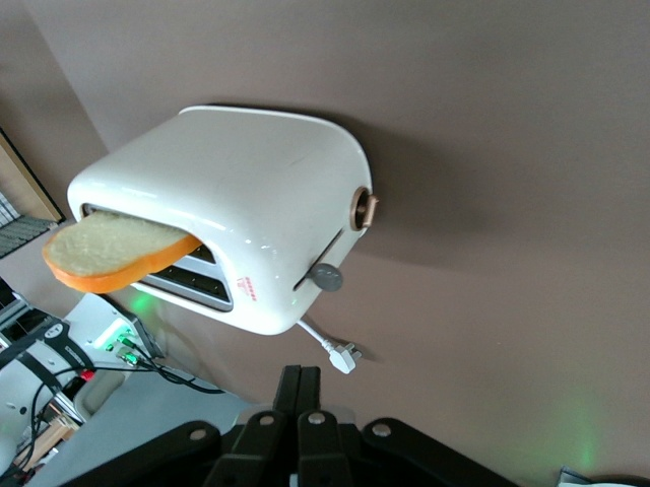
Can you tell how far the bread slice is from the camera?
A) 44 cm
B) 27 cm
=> B) 27 cm
